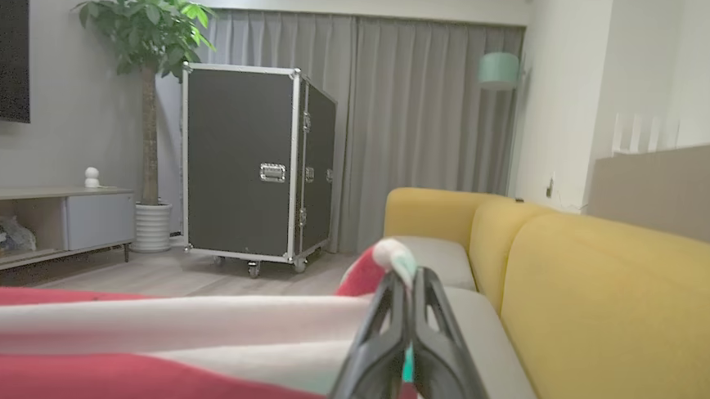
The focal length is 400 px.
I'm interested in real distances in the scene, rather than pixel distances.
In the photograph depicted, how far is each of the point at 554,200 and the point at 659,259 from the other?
4.810 ft

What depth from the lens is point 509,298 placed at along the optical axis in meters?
1.274

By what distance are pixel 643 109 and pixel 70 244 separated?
290.7 cm

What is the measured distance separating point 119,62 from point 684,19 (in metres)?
3.349

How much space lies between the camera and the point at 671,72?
4.733 ft

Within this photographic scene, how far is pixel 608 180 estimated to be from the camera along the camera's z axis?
1.357 m

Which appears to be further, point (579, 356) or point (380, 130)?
point (380, 130)

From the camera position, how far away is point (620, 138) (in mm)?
1419

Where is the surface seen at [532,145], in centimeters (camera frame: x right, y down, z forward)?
(113.5, -35.2, 252.3)

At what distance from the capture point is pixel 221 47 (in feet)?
12.373

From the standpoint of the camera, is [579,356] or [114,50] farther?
[114,50]

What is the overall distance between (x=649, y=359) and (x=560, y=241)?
503 millimetres

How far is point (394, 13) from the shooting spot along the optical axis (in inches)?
136.09

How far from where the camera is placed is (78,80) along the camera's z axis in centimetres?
286.4

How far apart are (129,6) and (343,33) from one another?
1.522 m

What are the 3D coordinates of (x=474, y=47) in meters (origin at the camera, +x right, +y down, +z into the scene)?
(0.988, -1.242, 3.385)

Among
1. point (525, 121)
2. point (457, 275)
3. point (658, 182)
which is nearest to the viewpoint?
point (658, 182)

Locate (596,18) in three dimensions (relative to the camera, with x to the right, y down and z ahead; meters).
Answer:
(1.001, -0.756, 1.647)

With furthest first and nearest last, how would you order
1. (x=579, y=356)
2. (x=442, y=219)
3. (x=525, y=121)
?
(x=525, y=121) → (x=442, y=219) → (x=579, y=356)

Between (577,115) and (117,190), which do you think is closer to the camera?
(577,115)

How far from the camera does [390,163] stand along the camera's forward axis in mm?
3518

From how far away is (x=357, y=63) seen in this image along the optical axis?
3.562 metres

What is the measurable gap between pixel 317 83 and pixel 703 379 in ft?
11.589
